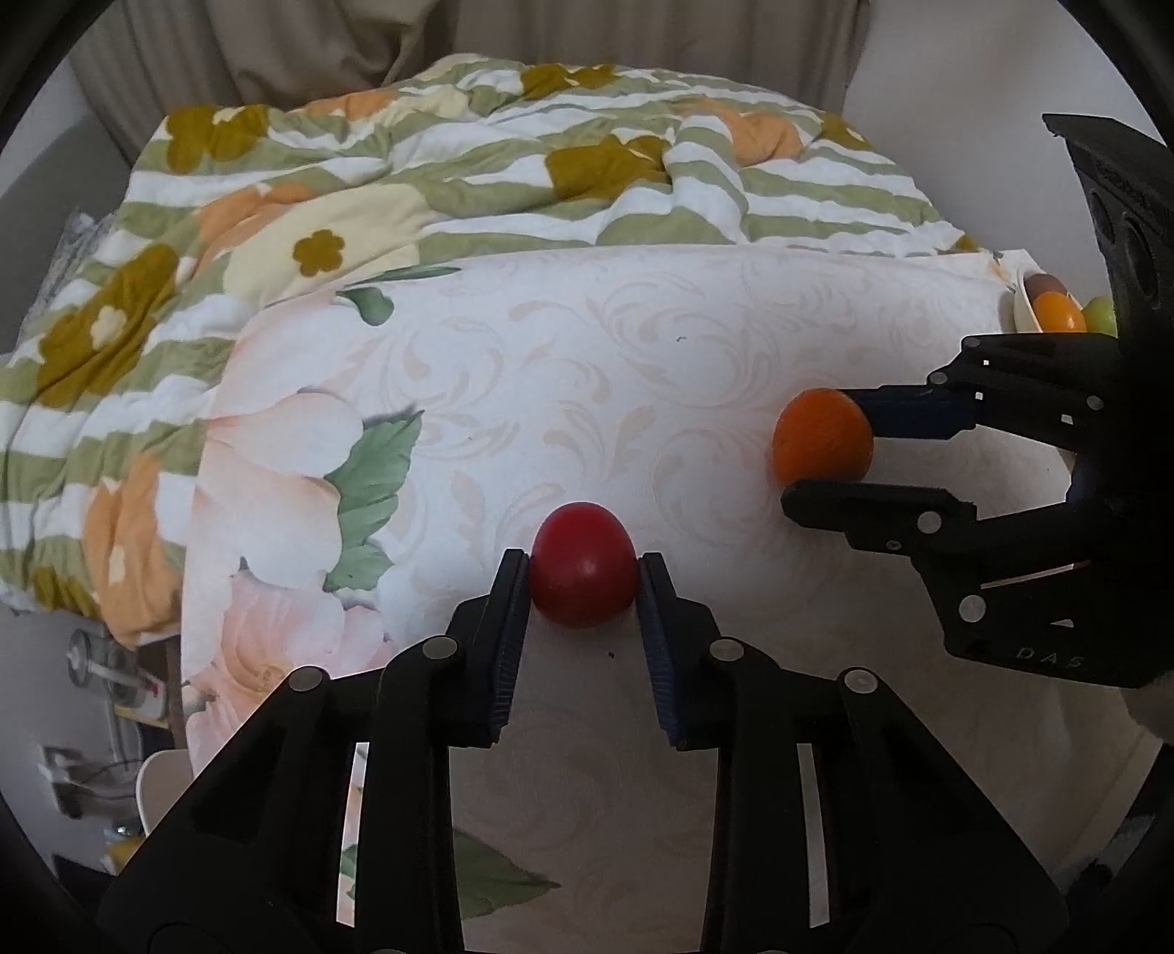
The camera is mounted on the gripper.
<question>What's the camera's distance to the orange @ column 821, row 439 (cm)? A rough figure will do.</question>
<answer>About 12 centimeters from the camera.</answer>
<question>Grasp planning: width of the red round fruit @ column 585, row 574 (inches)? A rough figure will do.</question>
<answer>About 1 inch across.</answer>
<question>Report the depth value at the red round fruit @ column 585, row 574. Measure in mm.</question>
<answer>Roughly 107 millimeters.</answer>
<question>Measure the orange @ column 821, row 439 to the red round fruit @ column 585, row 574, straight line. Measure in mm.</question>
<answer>Straight line: 80 millimeters.</answer>
